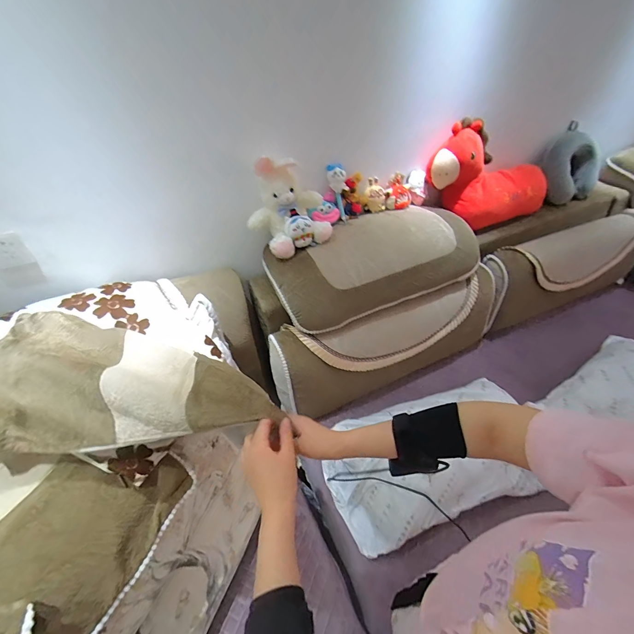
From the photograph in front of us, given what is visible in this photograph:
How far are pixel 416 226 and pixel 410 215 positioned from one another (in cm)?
6.8

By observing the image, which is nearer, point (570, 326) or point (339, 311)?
point (339, 311)

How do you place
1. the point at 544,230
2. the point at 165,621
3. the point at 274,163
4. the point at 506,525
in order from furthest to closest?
the point at 544,230, the point at 274,163, the point at 165,621, the point at 506,525

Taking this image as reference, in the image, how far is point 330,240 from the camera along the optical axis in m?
1.006

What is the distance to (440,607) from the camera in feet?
1.129

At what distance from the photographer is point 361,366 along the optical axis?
105.6cm

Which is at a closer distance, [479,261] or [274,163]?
[274,163]

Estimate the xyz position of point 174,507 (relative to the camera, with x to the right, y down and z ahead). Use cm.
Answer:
(-27.4, 36.6, 60.0)

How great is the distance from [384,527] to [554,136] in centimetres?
178.4

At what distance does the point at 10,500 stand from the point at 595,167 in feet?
7.728

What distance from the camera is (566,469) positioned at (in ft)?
0.920

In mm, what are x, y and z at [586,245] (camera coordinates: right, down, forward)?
(1196, -316, 1383)

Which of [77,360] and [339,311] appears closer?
[77,360]

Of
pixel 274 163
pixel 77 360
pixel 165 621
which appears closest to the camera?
pixel 77 360

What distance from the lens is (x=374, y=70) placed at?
1.000 m

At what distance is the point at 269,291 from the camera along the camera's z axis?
1051mm

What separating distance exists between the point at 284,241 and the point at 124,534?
75.2cm

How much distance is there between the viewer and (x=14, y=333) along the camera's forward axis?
628 mm

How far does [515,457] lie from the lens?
1.186 feet

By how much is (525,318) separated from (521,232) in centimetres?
37.6

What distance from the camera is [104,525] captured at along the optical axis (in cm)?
52.3

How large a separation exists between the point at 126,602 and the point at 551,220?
1827 mm

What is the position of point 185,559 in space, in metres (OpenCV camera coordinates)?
(-0.277, 0.509, 0.656)
